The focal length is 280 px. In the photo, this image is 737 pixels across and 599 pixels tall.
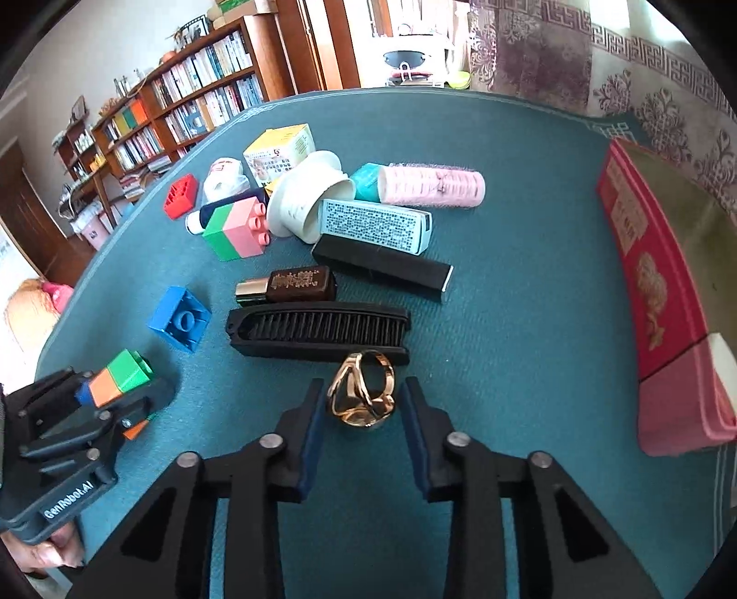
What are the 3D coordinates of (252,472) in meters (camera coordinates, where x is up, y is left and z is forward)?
(-0.041, 0.029, 0.063)

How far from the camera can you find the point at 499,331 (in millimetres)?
133

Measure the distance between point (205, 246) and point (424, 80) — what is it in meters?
3.131

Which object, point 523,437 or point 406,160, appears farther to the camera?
point 406,160

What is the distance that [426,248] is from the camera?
166 millimetres

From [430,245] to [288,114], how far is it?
38.7 centimetres

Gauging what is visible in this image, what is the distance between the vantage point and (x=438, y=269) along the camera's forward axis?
0.136m

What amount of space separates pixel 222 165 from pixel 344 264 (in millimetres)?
184

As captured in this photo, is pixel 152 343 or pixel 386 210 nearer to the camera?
pixel 386 210

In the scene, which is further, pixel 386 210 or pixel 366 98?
pixel 366 98

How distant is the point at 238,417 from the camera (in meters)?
0.132

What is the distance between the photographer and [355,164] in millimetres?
236

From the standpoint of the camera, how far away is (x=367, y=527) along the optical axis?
0.095m

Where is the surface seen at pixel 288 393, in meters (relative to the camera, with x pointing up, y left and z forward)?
(-0.039, 0.038, 0.135)

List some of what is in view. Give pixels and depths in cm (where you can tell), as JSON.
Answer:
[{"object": "red-and-pink open box", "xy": [663, 300]}, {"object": "black comb", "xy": [318, 330], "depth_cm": 13.7}, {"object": "gold ring ornament", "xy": [363, 396]}]

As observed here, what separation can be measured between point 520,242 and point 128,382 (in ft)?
0.824

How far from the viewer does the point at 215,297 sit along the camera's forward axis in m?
0.180

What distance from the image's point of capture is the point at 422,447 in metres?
0.077
